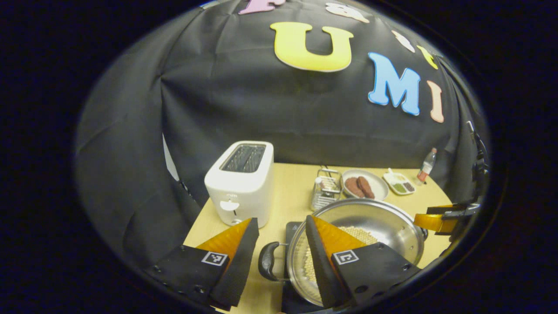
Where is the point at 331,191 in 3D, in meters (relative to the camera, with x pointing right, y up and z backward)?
(0.137, -0.096, -0.340)

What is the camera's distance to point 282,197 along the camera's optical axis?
439mm

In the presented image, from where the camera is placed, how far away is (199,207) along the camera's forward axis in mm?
712

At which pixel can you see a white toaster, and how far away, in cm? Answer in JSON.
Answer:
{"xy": [241, 183], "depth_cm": 24.9}

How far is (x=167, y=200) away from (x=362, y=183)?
84.1 cm

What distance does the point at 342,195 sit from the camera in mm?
446

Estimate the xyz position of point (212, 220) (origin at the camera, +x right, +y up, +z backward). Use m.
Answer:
(-0.188, -0.195, -0.327)

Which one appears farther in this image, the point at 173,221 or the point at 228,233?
the point at 173,221

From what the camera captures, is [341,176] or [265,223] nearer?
[265,223]

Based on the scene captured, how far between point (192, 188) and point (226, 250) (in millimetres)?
840

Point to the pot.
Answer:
(374, 220)

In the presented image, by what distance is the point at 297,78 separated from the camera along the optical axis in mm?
428

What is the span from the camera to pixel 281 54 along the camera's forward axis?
0.378 meters

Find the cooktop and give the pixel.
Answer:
(293,229)

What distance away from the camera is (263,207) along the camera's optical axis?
289 mm

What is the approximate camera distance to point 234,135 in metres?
0.556

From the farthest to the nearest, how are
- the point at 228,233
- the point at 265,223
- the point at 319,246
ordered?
the point at 265,223, the point at 228,233, the point at 319,246

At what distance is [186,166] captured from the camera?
2.127 feet

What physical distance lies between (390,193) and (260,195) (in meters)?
0.541

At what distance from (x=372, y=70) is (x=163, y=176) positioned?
3.548 feet
